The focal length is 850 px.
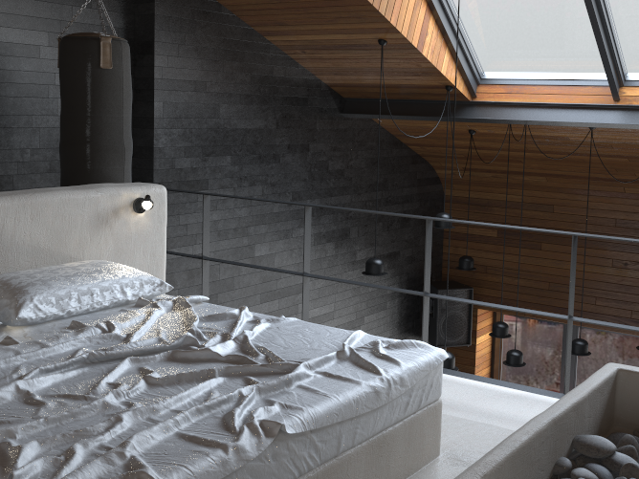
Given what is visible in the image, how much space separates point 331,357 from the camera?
3.11 m

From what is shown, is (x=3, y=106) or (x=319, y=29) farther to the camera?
(x=319, y=29)

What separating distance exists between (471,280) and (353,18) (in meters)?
4.60

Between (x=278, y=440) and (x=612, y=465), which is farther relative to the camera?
(x=612, y=465)

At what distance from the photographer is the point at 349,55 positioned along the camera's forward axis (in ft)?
23.5

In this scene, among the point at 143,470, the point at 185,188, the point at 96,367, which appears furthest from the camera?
the point at 185,188

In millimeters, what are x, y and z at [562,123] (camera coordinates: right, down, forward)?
(2044, -970, 6957)

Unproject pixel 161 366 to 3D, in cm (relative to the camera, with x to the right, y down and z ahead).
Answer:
(-55, 44, 307)

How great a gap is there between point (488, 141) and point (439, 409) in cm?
556

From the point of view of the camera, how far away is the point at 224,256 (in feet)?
23.5

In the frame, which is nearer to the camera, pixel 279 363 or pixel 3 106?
pixel 279 363

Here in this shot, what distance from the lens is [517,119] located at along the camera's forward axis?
7.21 m

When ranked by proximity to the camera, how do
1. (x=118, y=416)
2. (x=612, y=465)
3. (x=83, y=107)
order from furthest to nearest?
(x=83, y=107) → (x=612, y=465) → (x=118, y=416)

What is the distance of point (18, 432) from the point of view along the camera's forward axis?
242cm

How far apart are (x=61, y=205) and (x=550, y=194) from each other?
6388 millimetres

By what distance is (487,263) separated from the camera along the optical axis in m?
9.96

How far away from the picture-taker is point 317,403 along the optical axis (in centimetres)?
270

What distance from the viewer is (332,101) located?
26.7ft

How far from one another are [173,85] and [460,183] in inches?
175

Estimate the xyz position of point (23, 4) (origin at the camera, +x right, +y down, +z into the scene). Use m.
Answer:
(-1.92, -1.53, 5.60)

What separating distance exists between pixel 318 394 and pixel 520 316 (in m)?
7.90

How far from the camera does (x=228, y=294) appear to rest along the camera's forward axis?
23.8 feet

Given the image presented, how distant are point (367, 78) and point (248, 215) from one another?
5.38 feet
